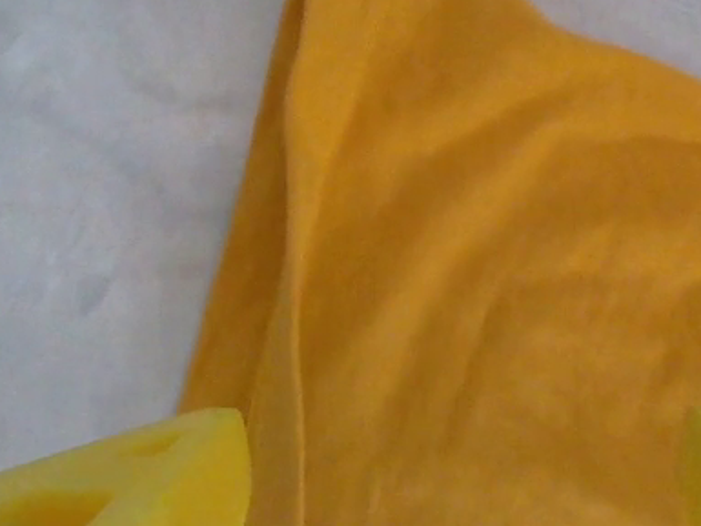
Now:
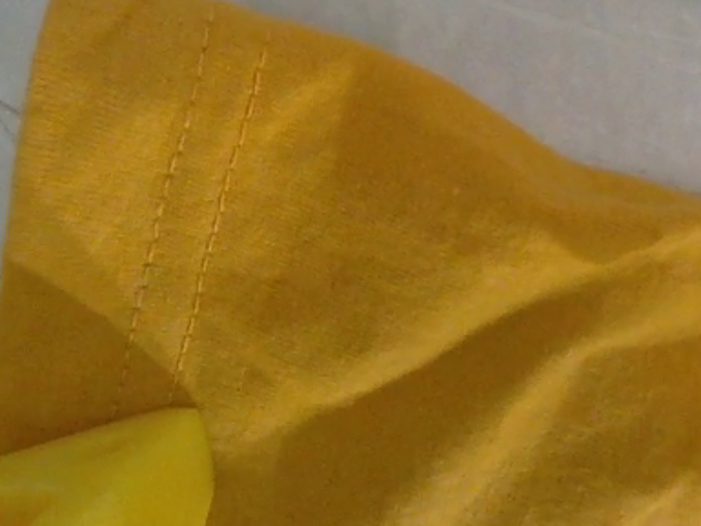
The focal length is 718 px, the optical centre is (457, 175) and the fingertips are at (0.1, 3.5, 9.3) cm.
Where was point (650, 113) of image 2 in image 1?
[603, 12]
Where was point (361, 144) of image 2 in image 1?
out of view
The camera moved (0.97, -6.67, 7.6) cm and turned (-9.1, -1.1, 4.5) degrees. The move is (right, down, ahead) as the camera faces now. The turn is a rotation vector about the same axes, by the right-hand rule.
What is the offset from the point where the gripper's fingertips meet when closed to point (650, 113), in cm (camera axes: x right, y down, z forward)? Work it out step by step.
Same point in image 1: (603, 12)
Lens distortion: small
With the camera's turn undone = (603, 12) rotated by (9.1, 1.1, -4.5) degrees = (607, -127)
Disparity in y = -127 − 113 = -240 px
Pixels from centre = -127 − 175 = -302 px
Depth = (focal length × move down − pixels from centre × move ahead) ÷ disparity = (718 × (-6.67) − (-302) × 7.6) ÷ (-240) = (-4789.06 − (-2295.2)) ÷ (-240) = -2493.86 ÷ (-240) = 10.4 cm
Right of the camera = (x − centre x) × depth ÷ focal length = (650 − 457) × 10.4 ÷ 718 = 2.8 cm
Down from the camera = (y − centre y) × depth ÷ focal length = (113 − 175) × 10.4 ÷ 718 = -0.9 cm
From the fingertips = (right, down, depth) − fingertips = (2.8, -0.9, 10.4) − (0.1, 3.5, 9.3) = (2.7, -4.4, 1.1) cm
Between the fingers? no
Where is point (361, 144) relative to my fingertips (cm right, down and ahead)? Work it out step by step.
Same point in image 1: out of view, so can't triangulate
Estimated depth ≈ 8.9 cm
Right of the camera = (x − centre x) × depth ÷ focal length = (361 − 457) × 8.9 ÷ 718 = -1.2 cm
Down from the camera = (y − centre y) × depth ÷ focal length = (144 − 175) × 8.9 ÷ 718 = -0.4 cm
From the fingertips = (right, down, depth) − fingertips = (-1.2, -0.4, 8.9) − (0.1, 3.5, 9.3) = (-1.3, -3.9, -0.4) cm
Between the fingers? no
